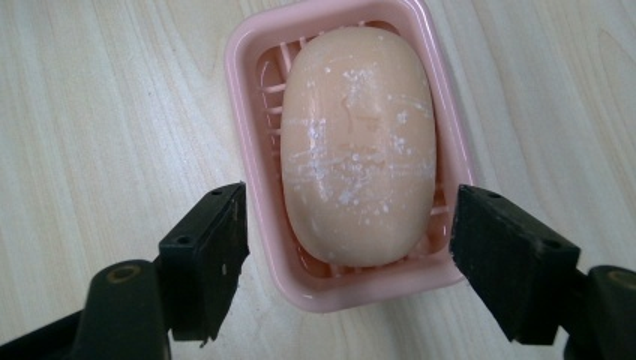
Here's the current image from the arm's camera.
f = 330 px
What is the distance between the surface at (449, 255) and the surface at (366, 110), measured point to point?
A) 6.5 centimetres B) 3.2 centimetres
Answer: A)
Need the closer of the surface at (366, 110) and the surface at (497, 101) to the camera.
A) the surface at (497, 101) B) the surface at (366, 110)
Answer: B)
Is the surface at (167, 149) less than 8 centimetres out from the lens?
A) No B) Yes
Answer: A)
Between the surface at (48, 51) and the surface at (497, 101), what's the distance?
A) 50.2 centimetres B) 73.5 centimetres C) 34.3 centimetres D) 23.5 centimetres
Answer: D)
Distance from camera: which is greater, the surface at (48, 51) or the surface at (269, 17)?
A) the surface at (269, 17) B) the surface at (48, 51)
Answer: B)
